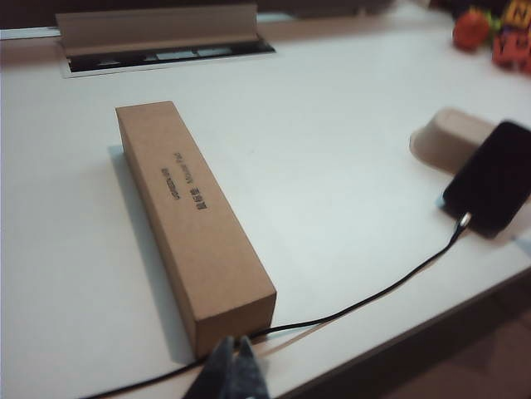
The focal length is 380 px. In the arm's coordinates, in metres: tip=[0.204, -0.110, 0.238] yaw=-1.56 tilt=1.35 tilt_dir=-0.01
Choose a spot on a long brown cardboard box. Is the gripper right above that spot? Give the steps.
Long brown cardboard box: pixel (195, 225)
Going straight down, the gripper lands: below the image
Offset right in the image: about -0.043 m
Offset up in the image: about 0.185 m
Image right, in the arm's axes = (cos(yaw), sin(yaw)) = (cos(-1.56), sin(-1.56)) = (0.011, -1.000)
Image up, in the arm's axes = (-sin(yaw), cos(yaw)) = (1.000, 0.011)
Move = offset right * image right + offset up * image up = -0.043 * (0.011, -1.000) + 0.185 * (1.000, 0.011) = (0.185, 0.045) m
Goal = tip + move = (0.204, -0.110) + (0.185, 0.045) = (0.389, -0.065) m
Length of the move = sqrt(0.185^2 + 0.045^2) = 0.190 m
Lined up (within 0.02 m)? 0.190 >= 0.02, so no
